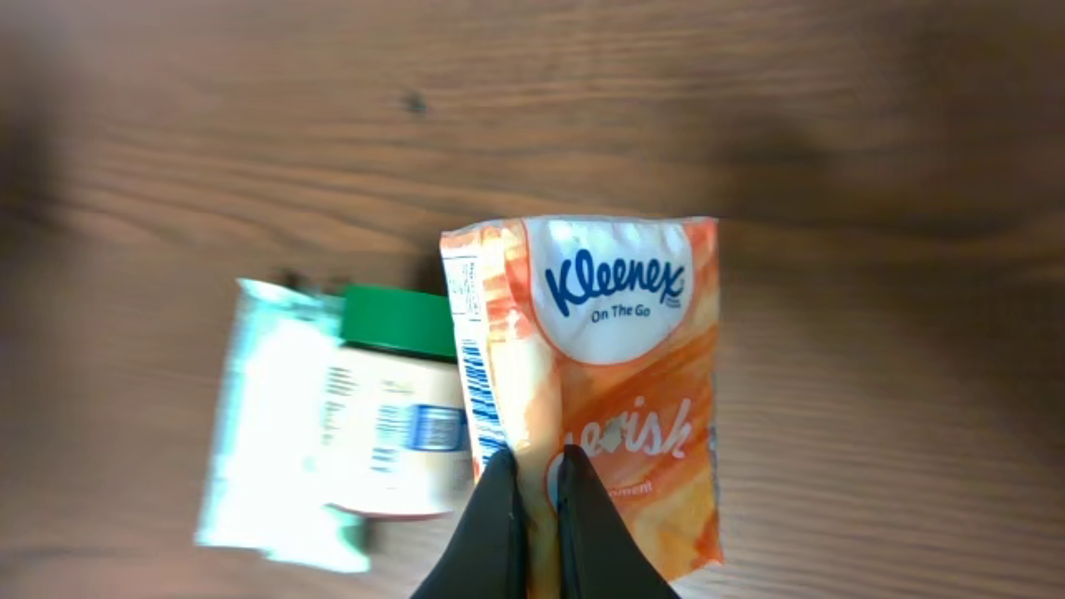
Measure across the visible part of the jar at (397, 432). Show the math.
Physical span: about 8.1 cm
Edge pixels: (389, 516), (413, 292)
Span in pixels = sqrt((413 - 389)^2 + (516 - 292)^2) = 225 px
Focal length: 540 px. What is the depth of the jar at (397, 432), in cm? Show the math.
Depth = focal length * physical span / span in pixels = 540 * 8.1 / 225 = 19.4 cm
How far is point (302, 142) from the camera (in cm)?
30.7
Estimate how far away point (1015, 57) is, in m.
0.211
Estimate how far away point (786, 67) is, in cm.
23.6
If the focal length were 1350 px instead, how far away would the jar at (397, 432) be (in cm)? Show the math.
Depth = focal length * physical span / span in pixels = 1350 * 8.1 / 225 = 48.6 cm
